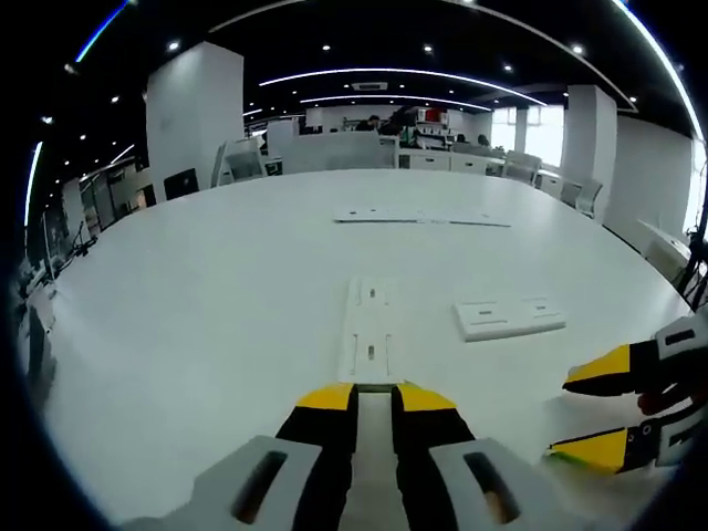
need distance the white table at (199, 332) to the long white slotted strip at (367, 330)
=> Estimated: 150 mm.
need distance the surface at (415, 303) to the surface at (375, 392)
=> Estimated: 90 mm.
need distance the surface at (456, 391) to the surface at (303, 378)
=> Estimated: 97 mm.
need distance the surface at (350, 91) to the surface at (272, 389)
=> Estimated: 7010 mm.
How far away does the white table at (199, 332) sit from the point where this was shot?
=> Looks like 163 mm.
Estimate the camera's range to the surface at (375, 392).
=> The camera is 129 mm from the surface at (375, 392).
distance camera the surface at (303, 378)
=> Close to 136 mm.
Is the surface at (272, 389) farther from the camera than the long white slotted strip at (367, 330), or is it the other way around?
=> The long white slotted strip at (367, 330) lies farther out.
